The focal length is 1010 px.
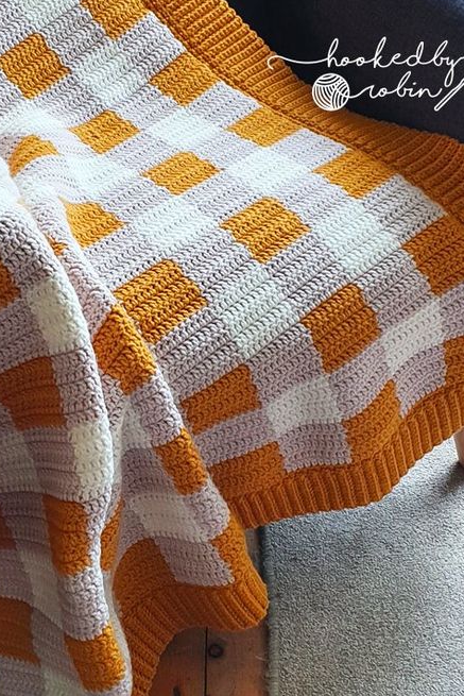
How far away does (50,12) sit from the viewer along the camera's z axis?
3.66 feet

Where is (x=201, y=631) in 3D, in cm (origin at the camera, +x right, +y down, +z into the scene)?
(-4, 32, 117)

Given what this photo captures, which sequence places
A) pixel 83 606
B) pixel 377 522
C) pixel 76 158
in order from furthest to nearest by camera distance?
pixel 377 522 > pixel 76 158 > pixel 83 606

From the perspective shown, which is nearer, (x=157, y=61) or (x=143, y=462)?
(x=143, y=462)

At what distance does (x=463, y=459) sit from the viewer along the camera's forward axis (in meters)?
1.31

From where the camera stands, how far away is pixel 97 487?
840 mm

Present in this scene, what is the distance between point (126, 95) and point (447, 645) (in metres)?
0.71

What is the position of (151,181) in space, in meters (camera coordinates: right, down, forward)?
(-0.08, -0.17, 1.04)

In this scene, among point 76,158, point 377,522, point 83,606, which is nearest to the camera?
point 83,606

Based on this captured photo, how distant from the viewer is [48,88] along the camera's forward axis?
1.12m

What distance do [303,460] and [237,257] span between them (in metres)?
0.22

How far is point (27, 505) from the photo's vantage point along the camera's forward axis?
0.92 meters

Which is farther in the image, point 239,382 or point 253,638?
point 253,638

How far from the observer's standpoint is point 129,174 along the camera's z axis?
106 cm

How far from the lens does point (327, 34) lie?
1.20m

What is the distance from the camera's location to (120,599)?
103cm

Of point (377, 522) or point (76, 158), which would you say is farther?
point (377, 522)

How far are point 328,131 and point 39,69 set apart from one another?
335 millimetres

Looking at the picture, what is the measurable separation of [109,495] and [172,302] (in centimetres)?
18

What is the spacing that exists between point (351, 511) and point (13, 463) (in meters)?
0.53

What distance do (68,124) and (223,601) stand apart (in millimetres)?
536

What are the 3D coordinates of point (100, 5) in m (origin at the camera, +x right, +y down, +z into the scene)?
(-0.15, -0.39, 1.13)

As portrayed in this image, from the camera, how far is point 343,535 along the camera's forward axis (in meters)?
1.26
